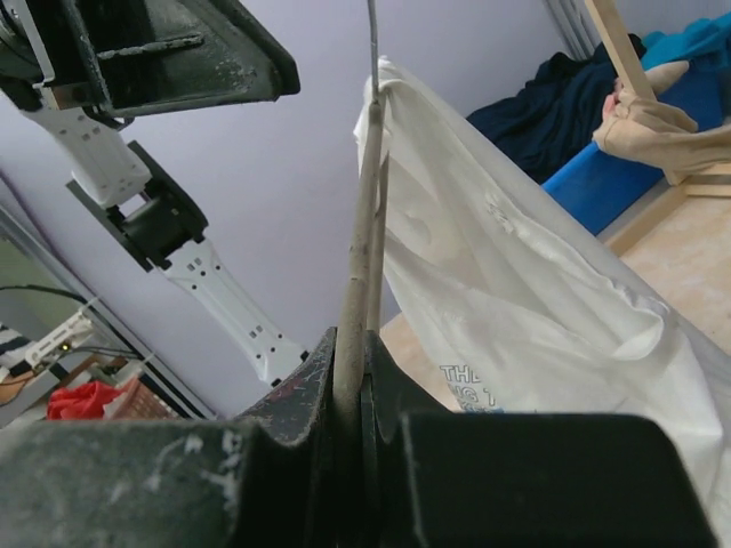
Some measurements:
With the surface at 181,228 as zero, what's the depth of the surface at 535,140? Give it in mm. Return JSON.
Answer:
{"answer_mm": 241}
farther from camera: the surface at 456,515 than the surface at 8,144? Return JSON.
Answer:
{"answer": false}
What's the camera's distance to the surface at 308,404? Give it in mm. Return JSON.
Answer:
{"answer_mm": 85}
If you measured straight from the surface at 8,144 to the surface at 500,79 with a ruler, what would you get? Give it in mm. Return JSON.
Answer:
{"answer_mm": 869}
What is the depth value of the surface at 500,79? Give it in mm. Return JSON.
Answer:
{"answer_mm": 872}
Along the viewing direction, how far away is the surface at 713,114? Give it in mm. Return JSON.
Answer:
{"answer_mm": 661}
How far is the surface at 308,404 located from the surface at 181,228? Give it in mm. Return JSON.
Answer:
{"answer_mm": 467}
